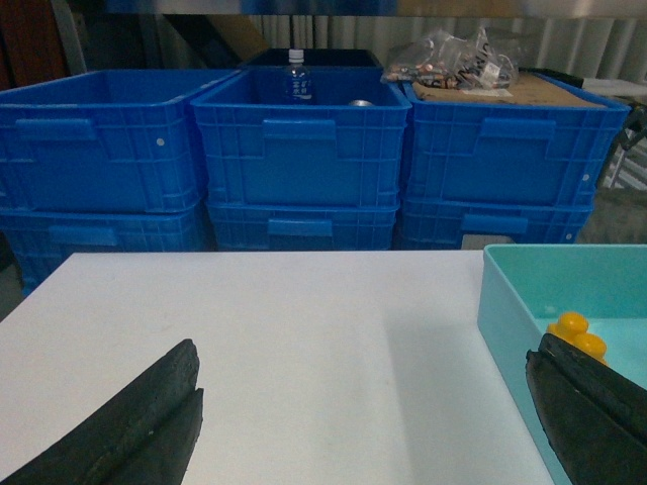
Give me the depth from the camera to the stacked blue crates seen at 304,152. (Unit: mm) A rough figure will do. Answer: approx. 595 millimeters
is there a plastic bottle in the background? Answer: yes, there is
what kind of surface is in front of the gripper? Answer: it's a plain white tabletop.
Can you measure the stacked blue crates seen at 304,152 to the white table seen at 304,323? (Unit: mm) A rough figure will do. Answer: approx. 257 millimeters
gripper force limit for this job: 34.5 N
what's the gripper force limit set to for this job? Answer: the gripper force limit is 34.5 N.
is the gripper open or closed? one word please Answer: open
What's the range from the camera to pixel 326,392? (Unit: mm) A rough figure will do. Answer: approx. 393 millimeters
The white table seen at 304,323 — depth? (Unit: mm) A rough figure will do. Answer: approx. 482 millimeters
